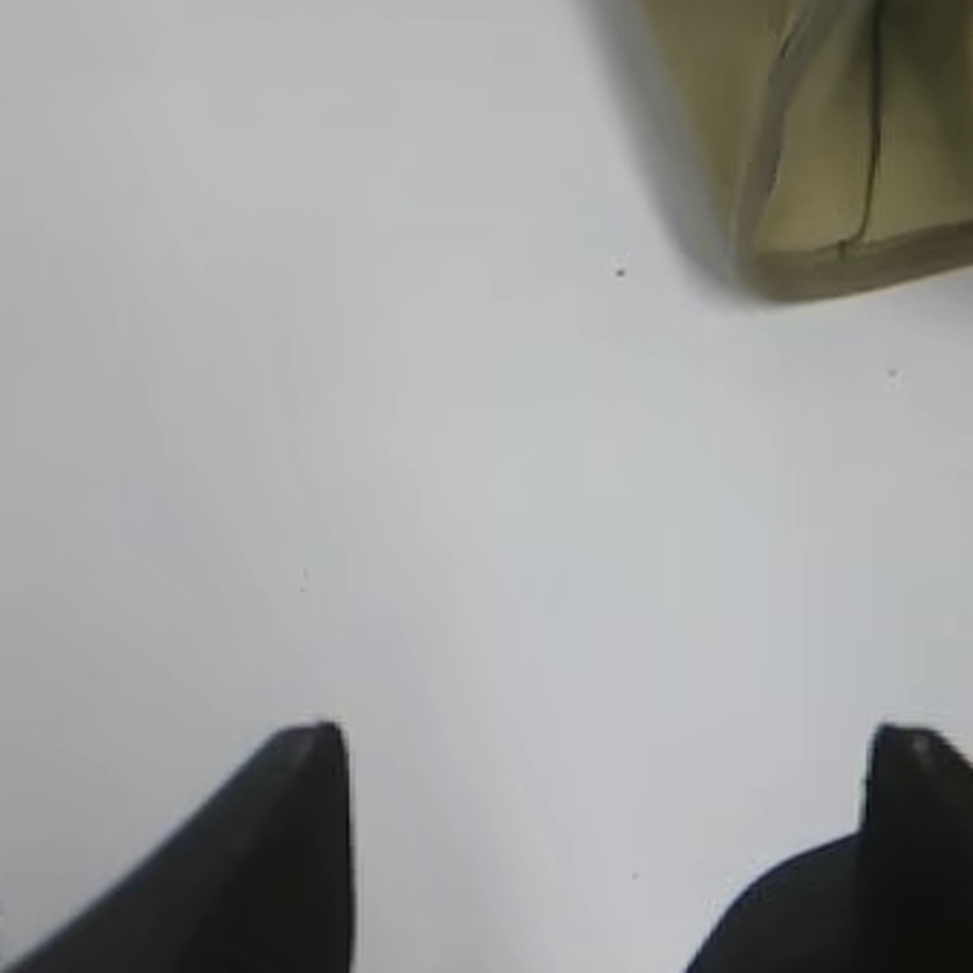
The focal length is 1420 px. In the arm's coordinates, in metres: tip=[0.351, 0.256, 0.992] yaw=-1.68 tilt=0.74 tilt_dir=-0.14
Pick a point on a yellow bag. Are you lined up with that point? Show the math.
Yellow bag: at (954, 41)
Going straight down, the gripper lands at: (563, 965)
Gap right in the image ≈ 0.094 m
Gap up in the image ≈ 0.215 m
Image right, in the arm's axes = (cos(yaw), sin(yaw)) = (cos(-1.68), sin(-1.68)) = (-0.109, -0.994)
Image up, in the arm's axes = (-sin(yaw), cos(yaw)) = (0.994, -0.109)
Move = gap right × image right + gap up × image up = 0.094 × (-0.109, -0.994) + 0.215 × (0.994, -0.109) = (0.203, -0.117) m
Target = tip + move = (0.351, 0.256) + (0.203, -0.117) = (0.554, 0.139) m
Distance to move = √(0.203² + (-0.117)²) = 0.234 m
Lined up (within 0.02 m)? 0.234 ≥ 0.02, so no
